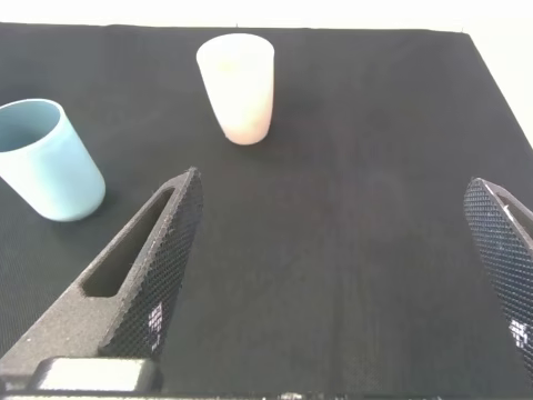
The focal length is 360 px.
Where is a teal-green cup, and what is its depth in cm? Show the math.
Location: (39, 158)
Opposite edges: (13, 188), (73, 127)
Size in the image = sqrt((73 - 13)^2 + (188 - 127)^2) = 86 px
Physical size: about 7.4 cm
Distance from the camera = focal length * physical size / size in the image = 360 * 7.4 / 86 = 31.0 cm
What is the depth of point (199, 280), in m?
0.326
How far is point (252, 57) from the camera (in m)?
0.403
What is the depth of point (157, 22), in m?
0.618
